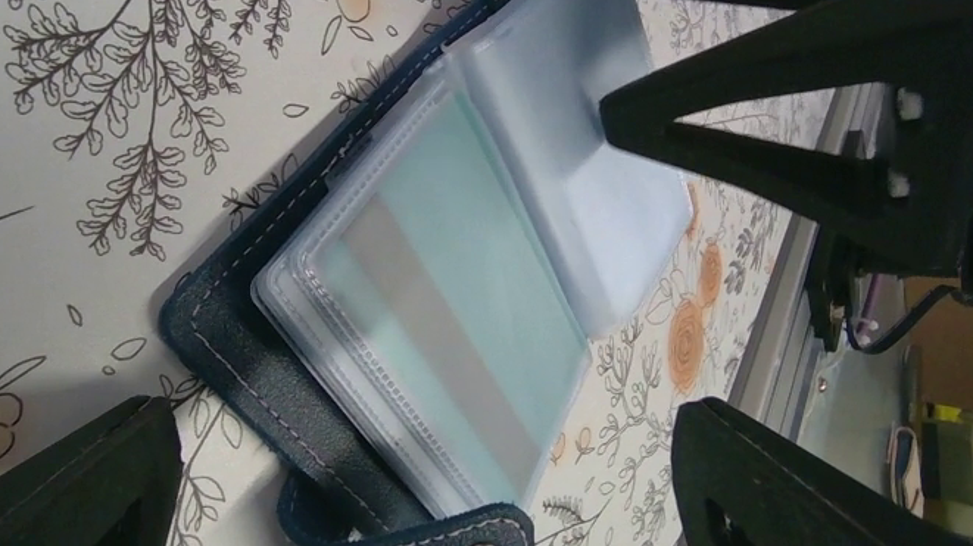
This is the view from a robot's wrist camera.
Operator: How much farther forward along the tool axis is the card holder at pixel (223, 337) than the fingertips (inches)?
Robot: About 0.5 in.
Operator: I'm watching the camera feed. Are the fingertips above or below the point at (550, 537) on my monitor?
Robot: In the photo, the fingertips are above the point at (550, 537).
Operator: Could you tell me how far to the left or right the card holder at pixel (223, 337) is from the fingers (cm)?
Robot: 3.3 cm to the left, approximately.
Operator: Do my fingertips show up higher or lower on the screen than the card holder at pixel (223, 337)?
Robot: In the picture, the fingertips appear lower than the card holder at pixel (223, 337).
